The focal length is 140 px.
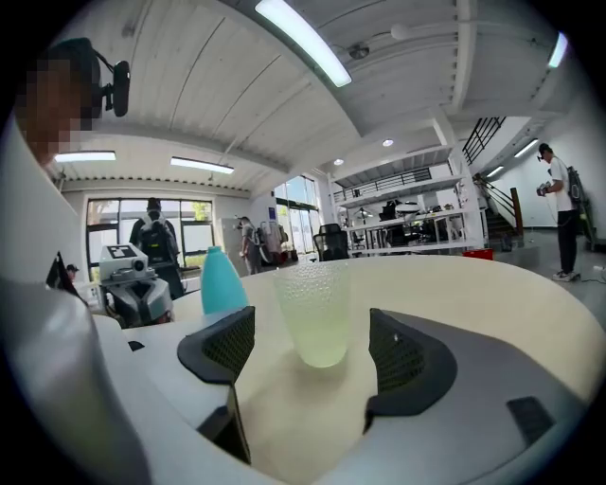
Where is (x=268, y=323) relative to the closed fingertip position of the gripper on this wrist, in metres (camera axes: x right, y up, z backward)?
(-0.062, -0.085, -0.108)

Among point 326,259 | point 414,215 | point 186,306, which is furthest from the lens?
point 326,259

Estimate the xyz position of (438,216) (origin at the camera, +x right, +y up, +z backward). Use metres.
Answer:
(1.659, 0.320, -1.441)

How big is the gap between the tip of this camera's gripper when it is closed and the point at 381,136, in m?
3.20

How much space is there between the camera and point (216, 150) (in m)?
2.03

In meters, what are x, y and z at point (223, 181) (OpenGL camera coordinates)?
(-2.496, 1.748, -3.599)

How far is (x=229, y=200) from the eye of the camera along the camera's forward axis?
4180mm

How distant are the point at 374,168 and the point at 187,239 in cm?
478.6

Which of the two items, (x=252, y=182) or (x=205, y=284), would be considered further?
(x=252, y=182)

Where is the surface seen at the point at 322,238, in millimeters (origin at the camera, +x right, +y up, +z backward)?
(198, 48, -2180)

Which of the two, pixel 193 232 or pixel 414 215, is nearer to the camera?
pixel 414 215

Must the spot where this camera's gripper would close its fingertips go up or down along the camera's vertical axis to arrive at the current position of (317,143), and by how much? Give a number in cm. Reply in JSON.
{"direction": "up", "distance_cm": 216.3}

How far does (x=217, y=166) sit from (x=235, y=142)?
1.852ft

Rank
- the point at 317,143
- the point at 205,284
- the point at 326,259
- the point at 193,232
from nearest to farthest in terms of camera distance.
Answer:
the point at 205,284, the point at 326,259, the point at 317,143, the point at 193,232

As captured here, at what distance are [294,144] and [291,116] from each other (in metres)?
0.77

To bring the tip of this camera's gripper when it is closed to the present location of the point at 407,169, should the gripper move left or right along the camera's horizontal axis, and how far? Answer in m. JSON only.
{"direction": "right", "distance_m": 1.659}

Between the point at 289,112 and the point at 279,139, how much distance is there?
691 millimetres

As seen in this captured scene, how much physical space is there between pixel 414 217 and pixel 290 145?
2675 mm

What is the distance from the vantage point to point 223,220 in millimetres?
3520

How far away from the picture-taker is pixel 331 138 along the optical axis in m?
2.59

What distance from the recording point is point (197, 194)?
346.5 cm

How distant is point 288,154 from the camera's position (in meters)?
2.98

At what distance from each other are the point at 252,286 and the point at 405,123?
10.813 ft

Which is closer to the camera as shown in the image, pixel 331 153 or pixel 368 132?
pixel 368 132

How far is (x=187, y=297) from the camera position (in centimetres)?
37.5

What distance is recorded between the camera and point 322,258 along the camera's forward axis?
207.1 centimetres

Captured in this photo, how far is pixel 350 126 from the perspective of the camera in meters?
2.07
